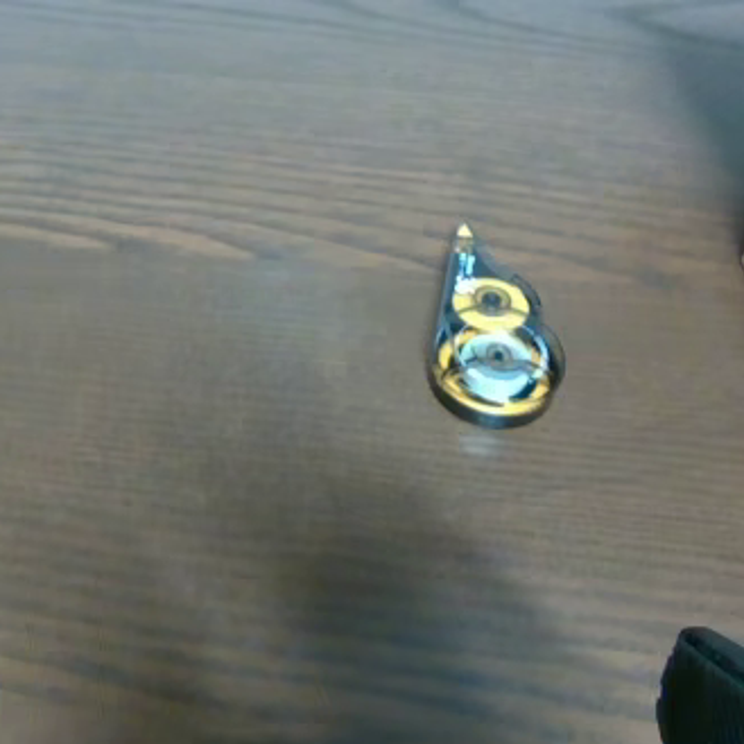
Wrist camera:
The side-to-side move that centers the gripper on the tape roller is 6.3 centimetres to the right.
Moving straight along its axis, the tool tip reaches the level of the tape roller after 16.9 centimetres.
